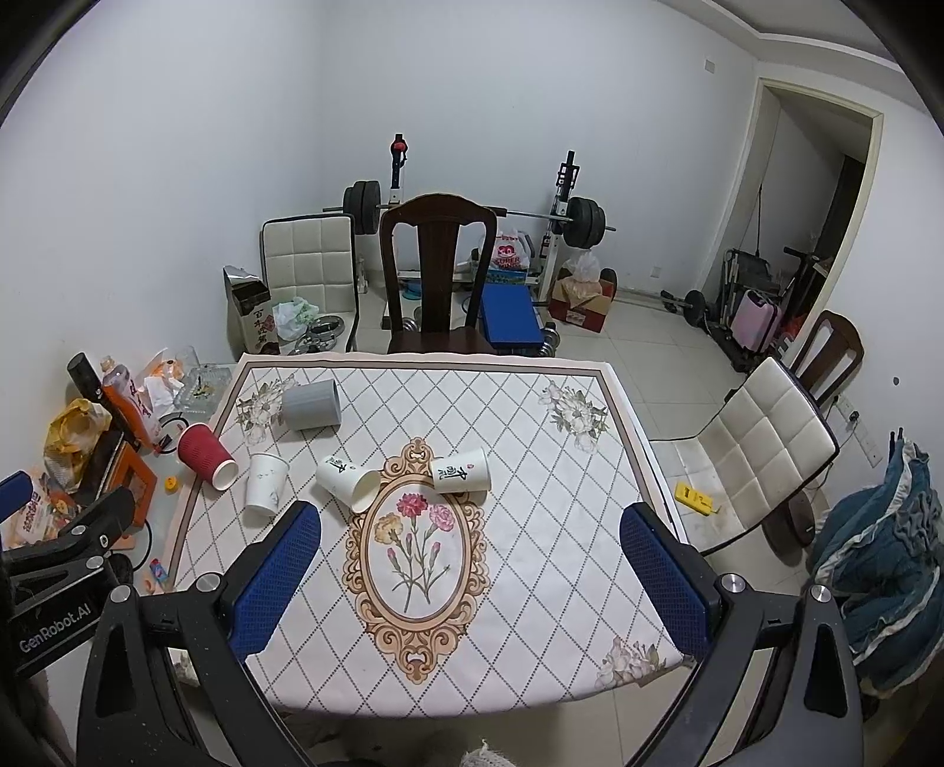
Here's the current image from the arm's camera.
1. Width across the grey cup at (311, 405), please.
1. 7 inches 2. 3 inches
2
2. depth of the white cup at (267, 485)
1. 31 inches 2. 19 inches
2
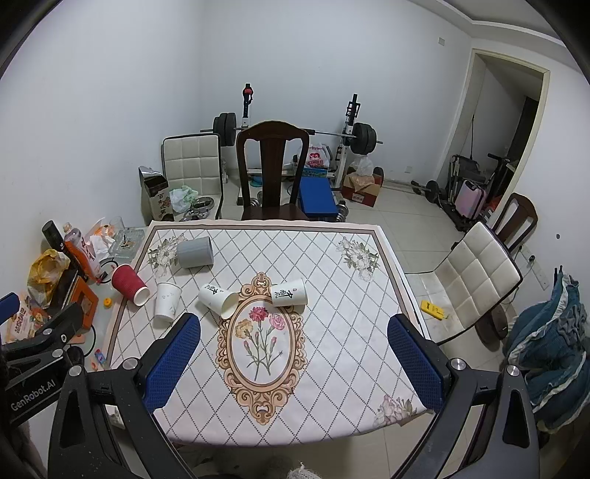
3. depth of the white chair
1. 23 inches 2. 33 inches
2
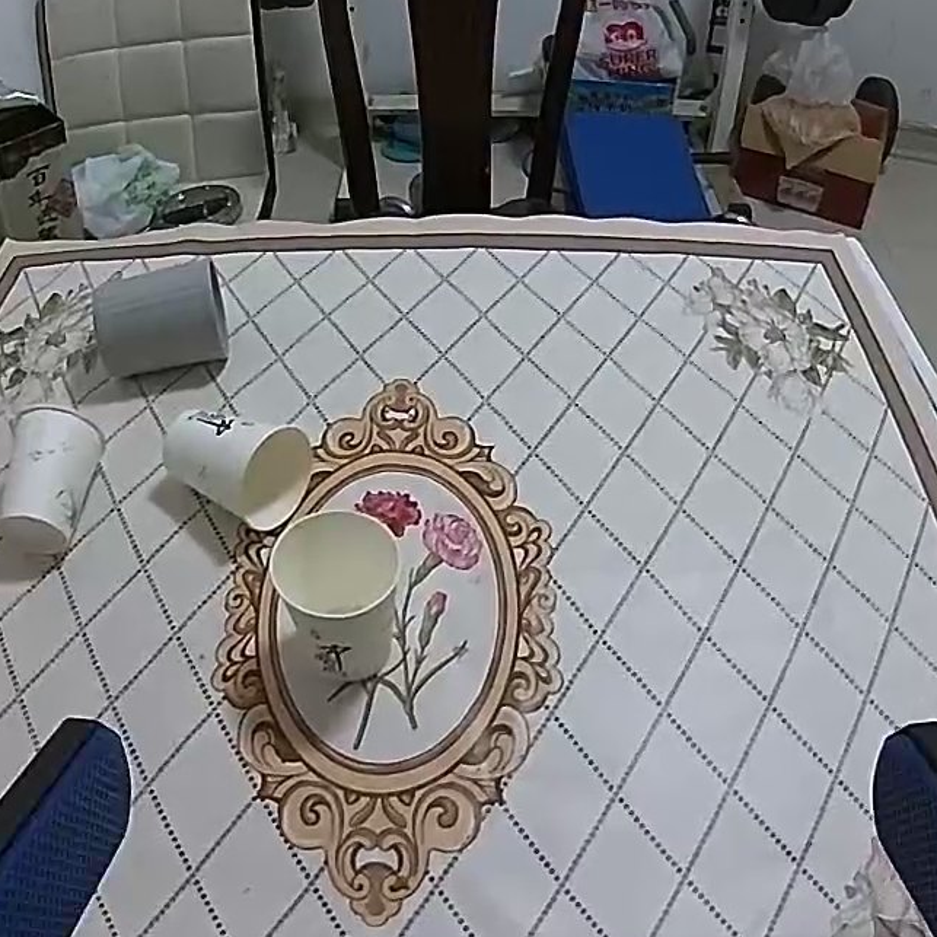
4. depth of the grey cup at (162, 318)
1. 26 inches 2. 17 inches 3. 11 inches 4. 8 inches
1
